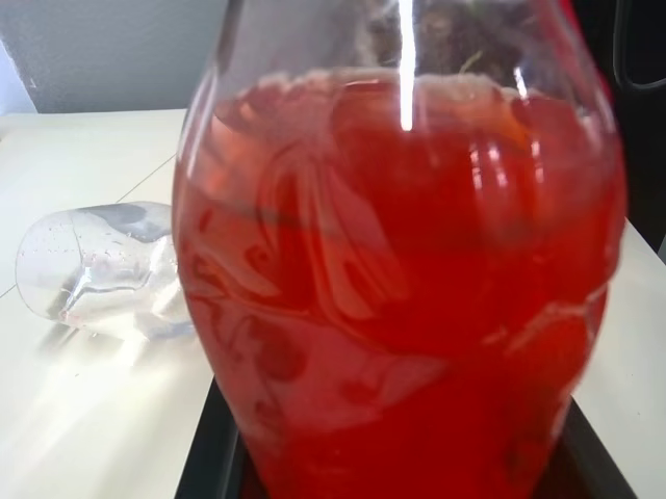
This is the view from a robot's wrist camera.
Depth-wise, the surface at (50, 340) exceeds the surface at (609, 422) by 6.3 cm.
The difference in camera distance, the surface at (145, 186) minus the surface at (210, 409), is 30.6 cm.
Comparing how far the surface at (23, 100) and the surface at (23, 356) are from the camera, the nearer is the surface at (23, 356).
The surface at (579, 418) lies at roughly 6.8 cm from the camera.
